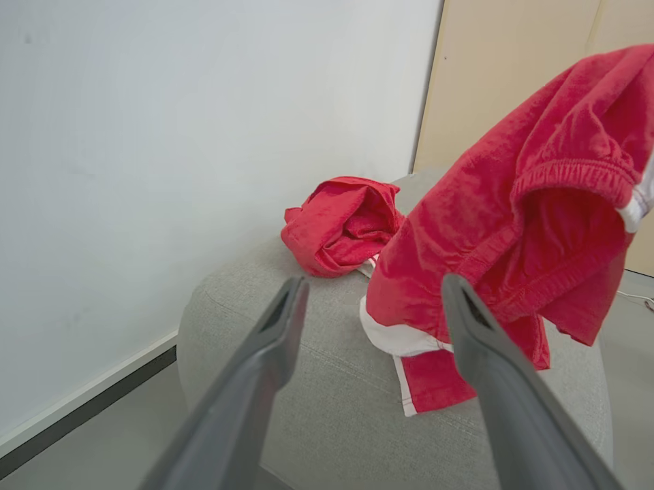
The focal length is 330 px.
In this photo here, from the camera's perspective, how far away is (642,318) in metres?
0.969

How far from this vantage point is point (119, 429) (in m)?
0.614

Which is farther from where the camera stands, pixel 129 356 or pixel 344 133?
pixel 344 133

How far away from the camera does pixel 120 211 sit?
0.582 meters

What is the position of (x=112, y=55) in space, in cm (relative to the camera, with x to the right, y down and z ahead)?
(-30.3, -26.9, 50.7)

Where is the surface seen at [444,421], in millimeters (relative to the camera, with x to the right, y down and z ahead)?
(114, 172, 304)

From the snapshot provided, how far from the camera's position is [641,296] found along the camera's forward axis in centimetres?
106.7

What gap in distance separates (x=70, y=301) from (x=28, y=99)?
29.4 centimetres

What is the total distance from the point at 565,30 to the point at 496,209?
135.4 centimetres

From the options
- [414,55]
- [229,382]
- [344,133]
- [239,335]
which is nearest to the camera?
[229,382]

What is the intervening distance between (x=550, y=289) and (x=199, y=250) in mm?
688

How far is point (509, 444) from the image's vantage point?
6.0 cm

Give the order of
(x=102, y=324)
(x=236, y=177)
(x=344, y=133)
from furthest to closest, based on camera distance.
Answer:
(x=344, y=133) > (x=236, y=177) > (x=102, y=324)

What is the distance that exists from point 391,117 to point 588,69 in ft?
3.946

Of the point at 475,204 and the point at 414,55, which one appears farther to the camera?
the point at 414,55

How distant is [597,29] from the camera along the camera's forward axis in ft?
3.362

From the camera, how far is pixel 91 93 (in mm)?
500

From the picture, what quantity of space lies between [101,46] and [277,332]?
1.922 ft

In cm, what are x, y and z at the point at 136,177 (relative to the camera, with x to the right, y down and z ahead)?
(-31.2, -11.1, 59.0)

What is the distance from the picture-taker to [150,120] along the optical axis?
0.580 metres

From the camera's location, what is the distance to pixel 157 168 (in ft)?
2.013

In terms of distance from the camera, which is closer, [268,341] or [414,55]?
[268,341]

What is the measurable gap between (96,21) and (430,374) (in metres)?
0.614
